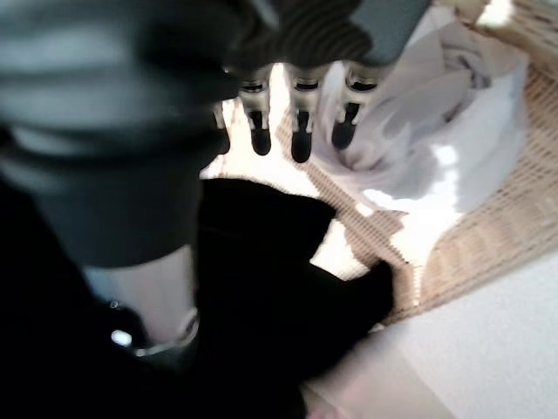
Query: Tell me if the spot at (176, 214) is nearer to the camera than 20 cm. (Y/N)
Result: Y
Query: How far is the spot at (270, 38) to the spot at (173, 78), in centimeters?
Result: about 2.6 cm
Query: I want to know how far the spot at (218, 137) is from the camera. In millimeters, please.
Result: about 67 mm
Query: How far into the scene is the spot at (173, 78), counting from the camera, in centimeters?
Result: about 5.0 cm
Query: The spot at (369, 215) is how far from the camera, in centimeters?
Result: about 35.0 cm
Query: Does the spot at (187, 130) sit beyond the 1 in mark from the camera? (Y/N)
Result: Y
